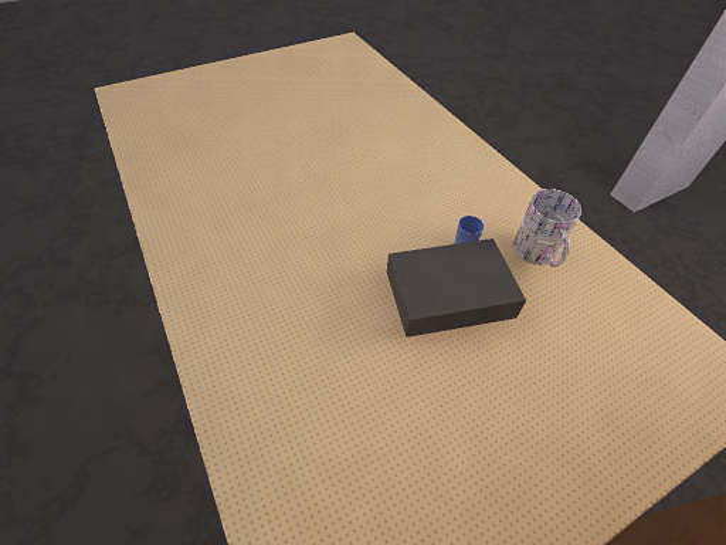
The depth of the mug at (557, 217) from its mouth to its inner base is 11.5 cm.
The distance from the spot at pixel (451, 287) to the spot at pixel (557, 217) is 28.6 cm.
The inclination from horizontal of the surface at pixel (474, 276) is 0°.
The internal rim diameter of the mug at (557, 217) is 8.6 cm.
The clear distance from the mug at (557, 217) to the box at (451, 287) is 6.2 cm.
